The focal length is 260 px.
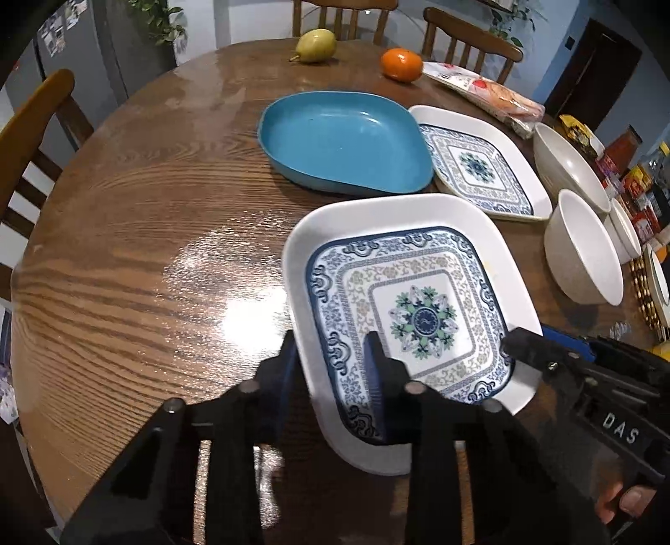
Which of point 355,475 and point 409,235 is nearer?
point 355,475

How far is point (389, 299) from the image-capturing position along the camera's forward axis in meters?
0.142

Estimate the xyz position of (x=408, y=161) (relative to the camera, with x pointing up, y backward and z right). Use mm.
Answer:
(88, -181, 56)

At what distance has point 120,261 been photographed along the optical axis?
13.0cm

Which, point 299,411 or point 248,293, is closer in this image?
point 299,411

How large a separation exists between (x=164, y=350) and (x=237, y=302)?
0.052 m

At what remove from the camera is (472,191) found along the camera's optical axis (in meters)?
0.191

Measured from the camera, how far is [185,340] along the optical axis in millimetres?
119

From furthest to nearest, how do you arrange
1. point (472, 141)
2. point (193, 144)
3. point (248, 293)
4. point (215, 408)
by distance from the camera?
point (472, 141) → point (193, 144) → point (248, 293) → point (215, 408)

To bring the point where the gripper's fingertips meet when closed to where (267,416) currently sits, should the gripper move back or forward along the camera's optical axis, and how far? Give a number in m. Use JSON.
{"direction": "back", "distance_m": 0.058}

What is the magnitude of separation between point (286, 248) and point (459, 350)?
112 millimetres

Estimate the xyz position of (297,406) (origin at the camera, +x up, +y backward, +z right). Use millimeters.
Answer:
(-65, -113, -19)

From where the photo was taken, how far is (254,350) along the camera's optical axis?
122mm

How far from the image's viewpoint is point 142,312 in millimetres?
120

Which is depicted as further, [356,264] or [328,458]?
[356,264]

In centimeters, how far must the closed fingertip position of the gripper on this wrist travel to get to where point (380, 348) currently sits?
3.1

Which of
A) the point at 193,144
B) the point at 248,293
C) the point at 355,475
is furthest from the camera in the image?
the point at 193,144

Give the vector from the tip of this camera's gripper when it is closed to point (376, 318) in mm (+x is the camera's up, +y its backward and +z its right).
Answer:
(11, -6, 22)

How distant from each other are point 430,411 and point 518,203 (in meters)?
0.227

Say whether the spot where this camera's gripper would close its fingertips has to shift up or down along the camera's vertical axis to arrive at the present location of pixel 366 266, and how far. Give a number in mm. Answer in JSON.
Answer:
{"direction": "up", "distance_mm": 40}

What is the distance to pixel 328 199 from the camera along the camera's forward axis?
0.552 ft

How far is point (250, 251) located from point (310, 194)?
57mm

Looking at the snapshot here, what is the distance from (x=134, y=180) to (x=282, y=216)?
0.483 feet

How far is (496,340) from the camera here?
0.137 m

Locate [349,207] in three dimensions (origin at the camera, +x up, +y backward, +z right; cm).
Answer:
(3.8, -14.2, 0.7)

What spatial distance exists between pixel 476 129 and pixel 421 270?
214mm

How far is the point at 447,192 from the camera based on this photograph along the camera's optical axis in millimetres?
171
